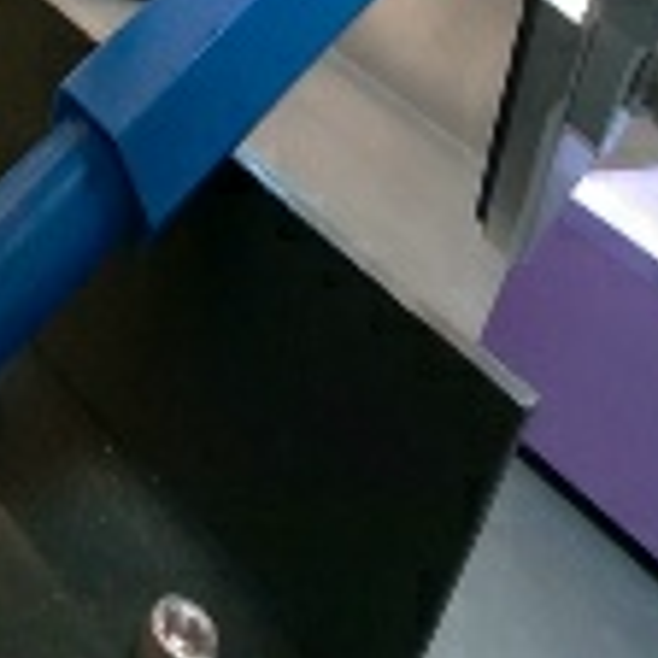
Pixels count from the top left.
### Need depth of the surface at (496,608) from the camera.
I'd say 7.6 in.

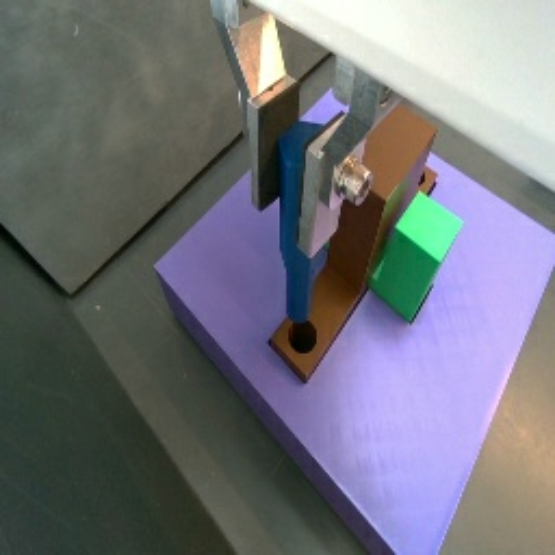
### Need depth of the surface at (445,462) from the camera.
I'd say 7.8 in.

